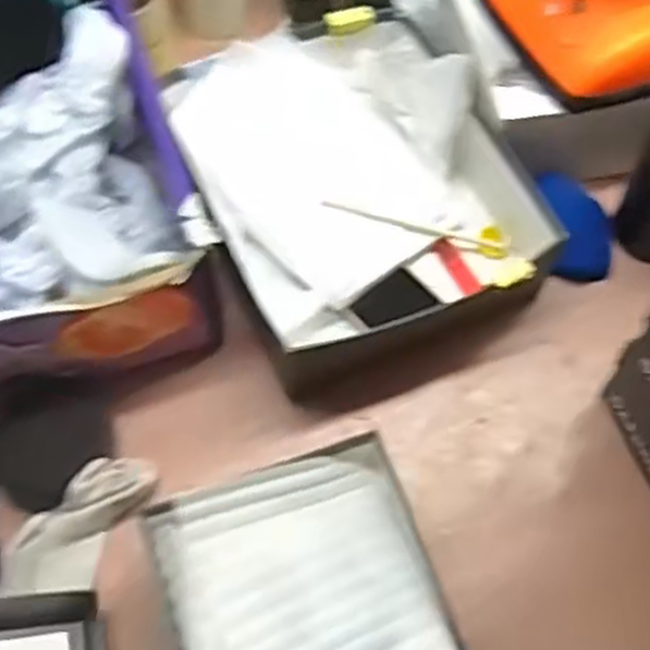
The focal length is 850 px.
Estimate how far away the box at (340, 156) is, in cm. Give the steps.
Edges: (277, 33), (412, 341)
Actual size ≈ 30.4 cm
Apparent size = √((412 − 277)² + (341 − 33)²) = 336 px
Distance from the camera = focal length × actual size ÷ apparent size = 850 × 30.4 ÷ 336 = 76.9 cm
